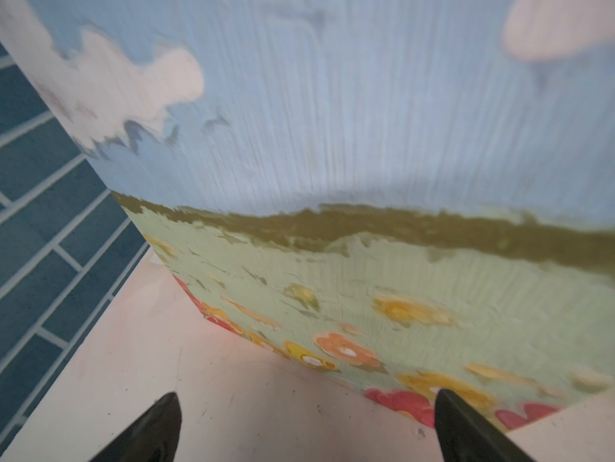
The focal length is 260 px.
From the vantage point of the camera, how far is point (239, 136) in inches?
2.80

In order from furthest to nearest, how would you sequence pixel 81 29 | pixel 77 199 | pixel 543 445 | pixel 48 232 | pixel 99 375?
1. pixel 77 199
2. pixel 48 232
3. pixel 99 375
4. pixel 543 445
5. pixel 81 29

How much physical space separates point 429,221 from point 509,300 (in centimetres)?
2.8

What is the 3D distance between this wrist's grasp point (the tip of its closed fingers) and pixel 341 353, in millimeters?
43

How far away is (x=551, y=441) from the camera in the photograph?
0.417 feet

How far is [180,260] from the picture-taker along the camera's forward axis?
150 mm

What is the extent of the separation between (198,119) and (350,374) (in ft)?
0.45

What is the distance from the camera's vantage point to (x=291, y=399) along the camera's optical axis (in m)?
0.16

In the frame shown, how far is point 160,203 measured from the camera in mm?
114

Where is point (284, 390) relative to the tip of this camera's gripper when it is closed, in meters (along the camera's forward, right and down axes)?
(0.078, -0.014, 0.042)

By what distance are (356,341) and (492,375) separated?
0.163 ft

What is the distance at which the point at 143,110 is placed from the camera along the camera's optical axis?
8.1cm

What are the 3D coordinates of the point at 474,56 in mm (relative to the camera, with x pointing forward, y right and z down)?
(43, 26, -25)

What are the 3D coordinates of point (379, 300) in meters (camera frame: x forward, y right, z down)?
(0.085, 0.024, 0.022)

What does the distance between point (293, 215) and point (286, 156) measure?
0.72 inches

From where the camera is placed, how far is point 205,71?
6.4 centimetres

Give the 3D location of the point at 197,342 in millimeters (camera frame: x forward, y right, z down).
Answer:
(205, -89, 85)

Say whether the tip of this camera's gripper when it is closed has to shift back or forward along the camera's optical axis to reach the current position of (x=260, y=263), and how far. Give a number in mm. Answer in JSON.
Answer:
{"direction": "forward", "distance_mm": 17}

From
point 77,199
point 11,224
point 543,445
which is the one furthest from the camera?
point 77,199

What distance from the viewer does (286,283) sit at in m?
0.11

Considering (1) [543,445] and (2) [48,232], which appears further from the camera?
(2) [48,232]

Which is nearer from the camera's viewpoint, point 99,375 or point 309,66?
point 309,66

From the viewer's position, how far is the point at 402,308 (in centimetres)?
8.3

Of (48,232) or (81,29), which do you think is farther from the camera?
(48,232)

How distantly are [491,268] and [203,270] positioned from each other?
131 millimetres

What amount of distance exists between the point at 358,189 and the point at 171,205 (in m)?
0.08

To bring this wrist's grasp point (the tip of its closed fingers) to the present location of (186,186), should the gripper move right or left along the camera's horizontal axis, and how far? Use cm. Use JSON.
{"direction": "left", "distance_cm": 4.3}
